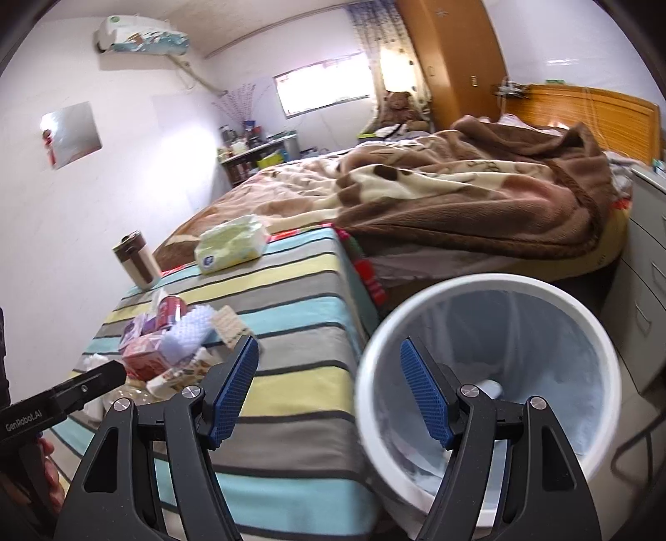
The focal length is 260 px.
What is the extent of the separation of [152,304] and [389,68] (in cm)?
267.9

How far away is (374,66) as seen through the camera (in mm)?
1796

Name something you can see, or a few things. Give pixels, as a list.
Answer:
- white bin [600,333]

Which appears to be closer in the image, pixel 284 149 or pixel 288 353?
pixel 288 353

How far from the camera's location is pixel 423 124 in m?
1.979

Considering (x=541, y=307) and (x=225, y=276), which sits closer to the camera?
(x=541, y=307)

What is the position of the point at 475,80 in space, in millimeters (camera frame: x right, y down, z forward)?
(1091, -1440, 1221)

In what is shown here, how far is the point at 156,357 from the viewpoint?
22.6cm

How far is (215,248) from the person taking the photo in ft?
1.490

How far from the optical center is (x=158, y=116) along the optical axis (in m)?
1.392

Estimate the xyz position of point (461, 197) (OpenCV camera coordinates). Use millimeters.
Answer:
(335, -194, 554)

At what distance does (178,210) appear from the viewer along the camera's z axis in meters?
1.681

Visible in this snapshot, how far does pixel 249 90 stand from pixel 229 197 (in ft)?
6.419

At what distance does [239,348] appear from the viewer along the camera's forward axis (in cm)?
9.9

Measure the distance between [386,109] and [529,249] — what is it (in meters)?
2.257

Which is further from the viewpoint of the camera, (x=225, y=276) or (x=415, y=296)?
(x=225, y=276)

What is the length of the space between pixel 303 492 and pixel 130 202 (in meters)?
1.772

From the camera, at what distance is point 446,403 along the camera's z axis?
0.216 feet
